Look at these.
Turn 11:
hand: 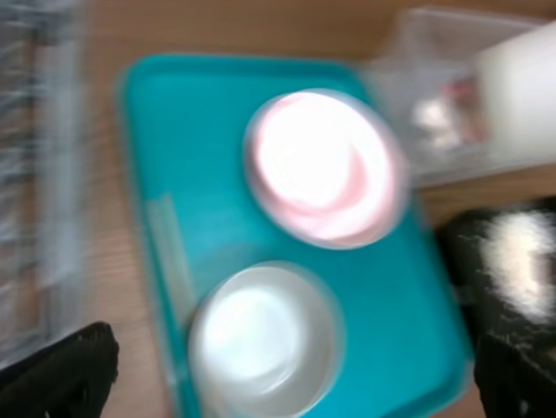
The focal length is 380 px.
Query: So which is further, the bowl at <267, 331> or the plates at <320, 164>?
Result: Looks like the plates.
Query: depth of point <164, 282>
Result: Looks like 329 millimeters.
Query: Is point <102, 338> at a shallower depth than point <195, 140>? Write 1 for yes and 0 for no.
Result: 1
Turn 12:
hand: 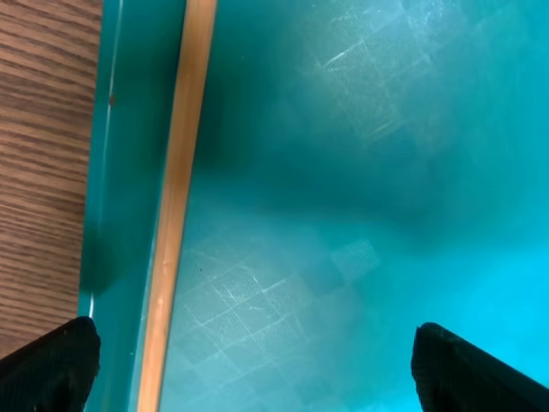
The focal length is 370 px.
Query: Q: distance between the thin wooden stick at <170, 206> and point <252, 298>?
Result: Around 42 millimeters, point to point.
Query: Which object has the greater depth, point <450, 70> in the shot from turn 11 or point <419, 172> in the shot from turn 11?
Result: My answer is point <450, 70> in the shot from turn 11.
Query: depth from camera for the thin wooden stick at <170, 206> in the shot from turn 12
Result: The depth is 114 millimeters.
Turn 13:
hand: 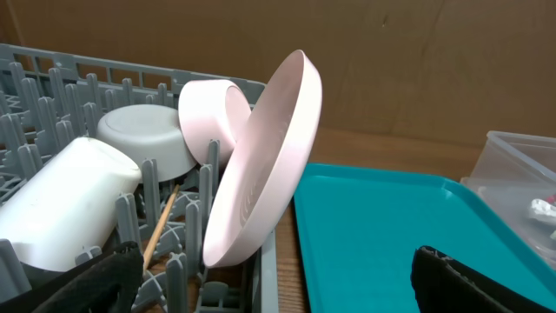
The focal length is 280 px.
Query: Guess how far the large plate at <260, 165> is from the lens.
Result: I'd say 278 millimeters.
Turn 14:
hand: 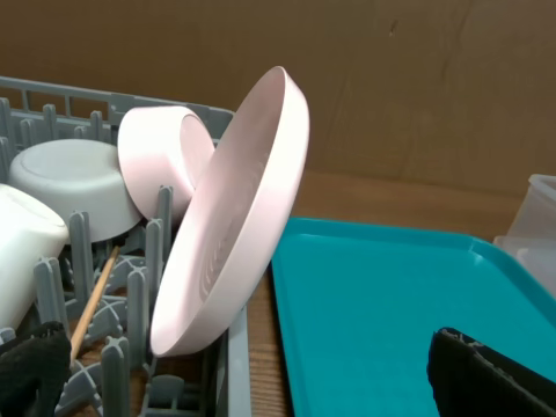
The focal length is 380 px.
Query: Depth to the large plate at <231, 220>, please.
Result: Depth: 269 millimeters.
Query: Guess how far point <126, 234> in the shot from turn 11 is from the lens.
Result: The camera is 335 millimeters from point <126, 234> in the shot from turn 11.
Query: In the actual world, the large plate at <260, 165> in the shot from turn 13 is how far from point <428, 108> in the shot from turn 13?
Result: Approximately 501 millimeters.
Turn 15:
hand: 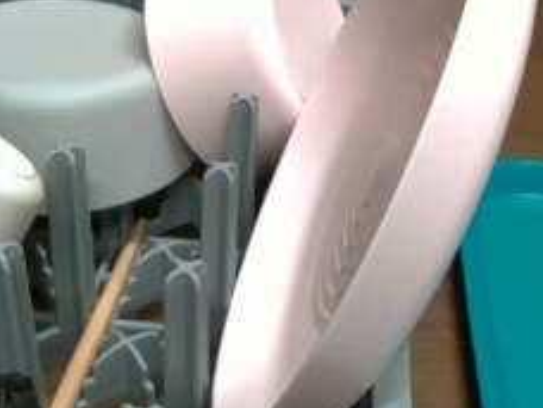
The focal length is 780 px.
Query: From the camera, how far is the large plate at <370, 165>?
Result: 274 millimeters from the camera.
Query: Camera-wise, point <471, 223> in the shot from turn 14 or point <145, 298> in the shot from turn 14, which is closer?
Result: Point <145, 298> in the shot from turn 14 is closest.
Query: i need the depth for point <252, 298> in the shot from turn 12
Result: The depth is 127 millimeters.
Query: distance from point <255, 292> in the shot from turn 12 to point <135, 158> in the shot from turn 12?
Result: It comes to 58 millimeters.
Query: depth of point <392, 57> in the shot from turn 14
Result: It's roughly 555 millimeters from the lens.
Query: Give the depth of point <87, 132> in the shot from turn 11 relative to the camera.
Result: It's 352 millimeters away.
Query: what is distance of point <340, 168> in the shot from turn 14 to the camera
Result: Point <340, 168> in the shot from turn 14 sits about 643 millimeters away.
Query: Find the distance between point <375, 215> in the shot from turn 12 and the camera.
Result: Roughly 120 millimeters from the viewpoint.
